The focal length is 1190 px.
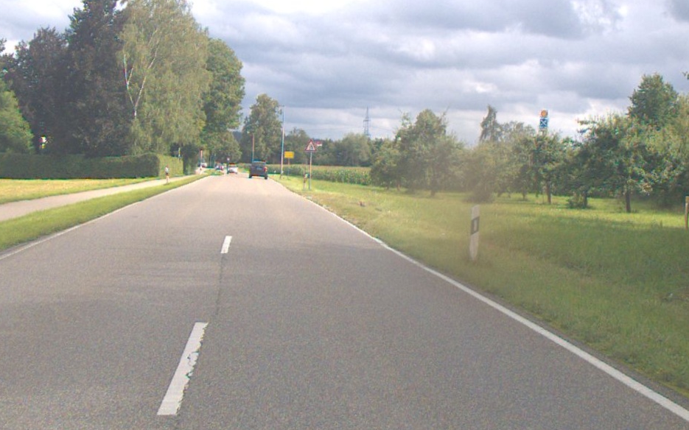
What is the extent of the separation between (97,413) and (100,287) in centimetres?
678

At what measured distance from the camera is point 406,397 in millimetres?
7856

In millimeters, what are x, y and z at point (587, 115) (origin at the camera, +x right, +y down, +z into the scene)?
(15738, -6129, 77051)

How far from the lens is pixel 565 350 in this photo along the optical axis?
993 cm

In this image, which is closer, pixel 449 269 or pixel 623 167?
pixel 449 269

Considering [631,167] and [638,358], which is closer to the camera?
[638,358]

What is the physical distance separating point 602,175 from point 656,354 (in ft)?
219

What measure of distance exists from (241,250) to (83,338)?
30.9 ft

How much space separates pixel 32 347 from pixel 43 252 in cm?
889

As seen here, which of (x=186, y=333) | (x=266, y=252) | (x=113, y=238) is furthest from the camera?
(x=113, y=238)

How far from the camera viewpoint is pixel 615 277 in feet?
60.1

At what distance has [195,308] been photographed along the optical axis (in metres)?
12.2

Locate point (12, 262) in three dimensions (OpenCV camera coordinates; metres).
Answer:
(-4.66, 0.63, 16.68)

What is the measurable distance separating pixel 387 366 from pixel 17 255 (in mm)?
9958

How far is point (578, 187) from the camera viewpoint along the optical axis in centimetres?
7549

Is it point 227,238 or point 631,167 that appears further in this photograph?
point 631,167

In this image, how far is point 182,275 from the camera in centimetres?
1555

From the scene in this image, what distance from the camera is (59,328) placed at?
10.8 meters

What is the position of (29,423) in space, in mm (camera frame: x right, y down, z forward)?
(-1858, 1171, 7054)

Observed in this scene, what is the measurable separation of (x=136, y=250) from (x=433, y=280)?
5540 millimetres

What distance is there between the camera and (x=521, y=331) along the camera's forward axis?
10966 millimetres

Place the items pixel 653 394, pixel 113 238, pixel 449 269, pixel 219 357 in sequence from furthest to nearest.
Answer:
pixel 113 238, pixel 449 269, pixel 219 357, pixel 653 394

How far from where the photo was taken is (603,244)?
2321 cm
